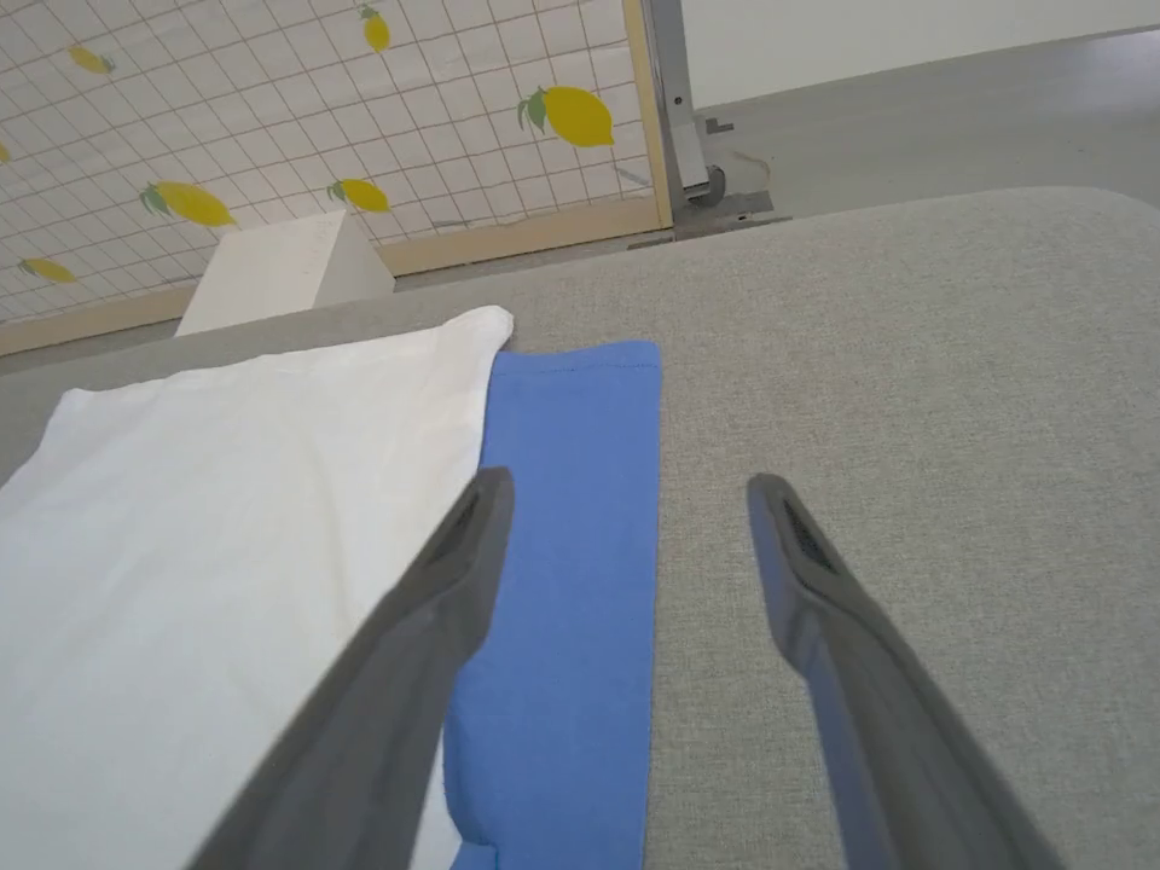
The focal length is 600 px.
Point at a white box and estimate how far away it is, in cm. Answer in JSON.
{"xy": [289, 267], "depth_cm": 84.9}
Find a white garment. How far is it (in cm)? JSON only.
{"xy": [181, 557], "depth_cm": 31.8}
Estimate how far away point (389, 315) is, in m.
0.41
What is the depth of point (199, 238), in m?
0.94
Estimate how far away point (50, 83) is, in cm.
71.9
